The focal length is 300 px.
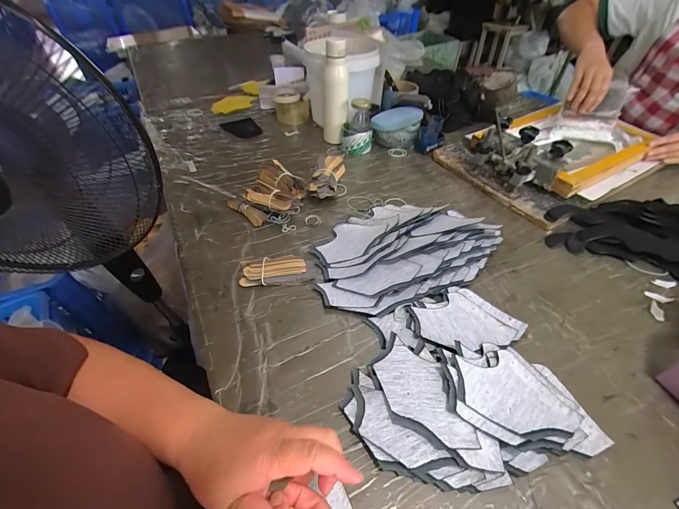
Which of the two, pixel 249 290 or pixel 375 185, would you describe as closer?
pixel 249 290

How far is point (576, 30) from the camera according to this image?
2.714ft

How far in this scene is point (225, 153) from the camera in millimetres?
801

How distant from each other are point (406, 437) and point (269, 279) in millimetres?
295

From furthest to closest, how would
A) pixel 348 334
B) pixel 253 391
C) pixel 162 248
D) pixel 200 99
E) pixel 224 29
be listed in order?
pixel 224 29 → pixel 200 99 → pixel 162 248 → pixel 348 334 → pixel 253 391

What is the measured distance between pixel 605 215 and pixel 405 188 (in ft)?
1.284

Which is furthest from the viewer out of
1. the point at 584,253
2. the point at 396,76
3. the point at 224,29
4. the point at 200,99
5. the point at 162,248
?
the point at 224,29

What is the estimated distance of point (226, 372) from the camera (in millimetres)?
394

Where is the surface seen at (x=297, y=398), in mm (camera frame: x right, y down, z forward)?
(-52, 177, 374)

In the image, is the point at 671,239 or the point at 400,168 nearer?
the point at 671,239

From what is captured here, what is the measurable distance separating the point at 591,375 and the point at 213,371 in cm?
49.3

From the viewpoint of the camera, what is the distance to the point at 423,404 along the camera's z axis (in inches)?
13.71

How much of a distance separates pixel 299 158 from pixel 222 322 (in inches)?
19.39

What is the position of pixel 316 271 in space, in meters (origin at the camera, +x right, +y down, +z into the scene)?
(-0.039, 0.029, 0.517)

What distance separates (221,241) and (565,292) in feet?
1.952

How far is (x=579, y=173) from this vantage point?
2.062 ft

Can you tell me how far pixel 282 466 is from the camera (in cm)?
22.5

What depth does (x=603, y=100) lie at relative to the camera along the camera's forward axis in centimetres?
71.2

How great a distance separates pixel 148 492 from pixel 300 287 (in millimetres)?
307

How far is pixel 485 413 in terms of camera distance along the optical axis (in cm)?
33.7

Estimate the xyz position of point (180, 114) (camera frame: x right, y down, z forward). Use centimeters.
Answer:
(-51.4, -45.3, 98.1)

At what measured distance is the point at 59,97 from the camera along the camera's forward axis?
46.2cm

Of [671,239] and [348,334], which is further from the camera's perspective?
[671,239]
